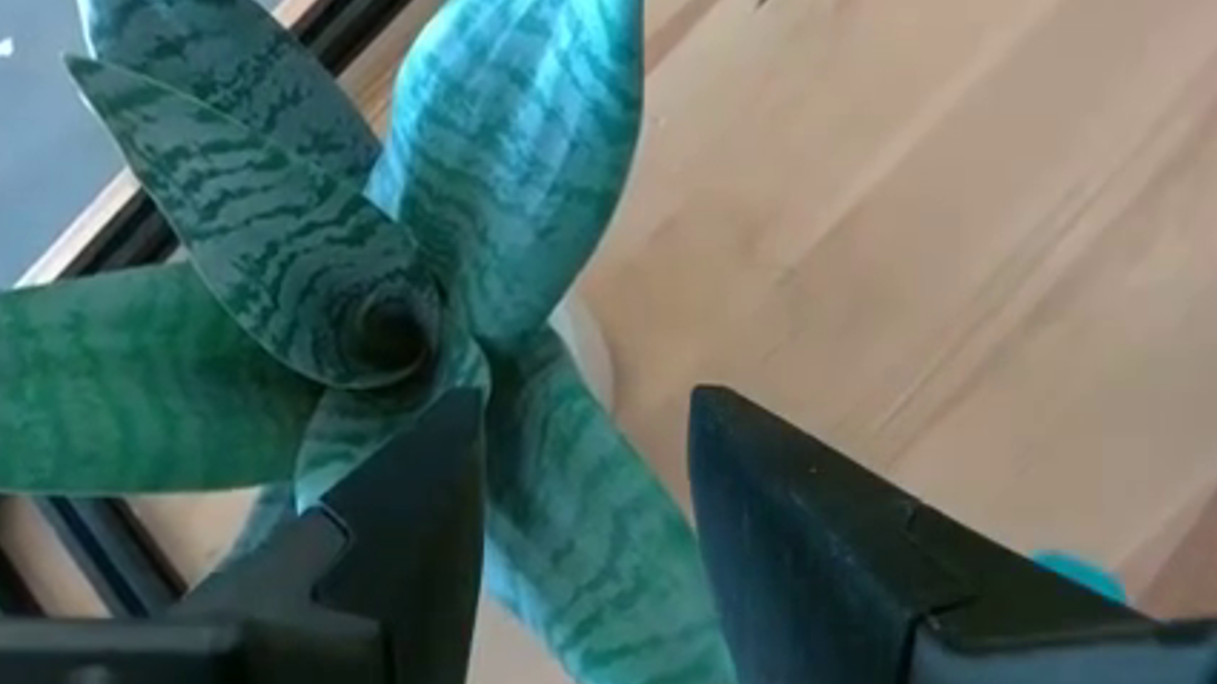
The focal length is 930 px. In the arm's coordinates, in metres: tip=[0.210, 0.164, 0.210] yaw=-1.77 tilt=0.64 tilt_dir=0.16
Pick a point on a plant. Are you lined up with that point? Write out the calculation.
Plant: at (147, 379)
Spot straight below the gripper: (645, 451)
Error right in the image ≈ -0.110 m
Error up in the image ≈ 0.018 m
Image right, in the arm's axes = (cos(yaw), sin(yaw)) = (cos(-1.77), sin(-1.77)) = (-0.198, -0.980)
Image up, in the arm's axes = (-sin(yaw), cos(yaw)) = (0.980, -0.198)
Move = error right × image right + error up × image up = -0.110 × (-0.198, -0.980) + 0.018 × (0.980, -0.198) = (0.039, 0.104) m
Target = tip + move = (0.210, 0.164) + (0.039, 0.104) = (0.249, 0.268) m
Length of the move = √(0.039² + 0.104²) = 0.111 m
Lined up (within 0.02 m)? 0.111 ≥ 0.02, so no
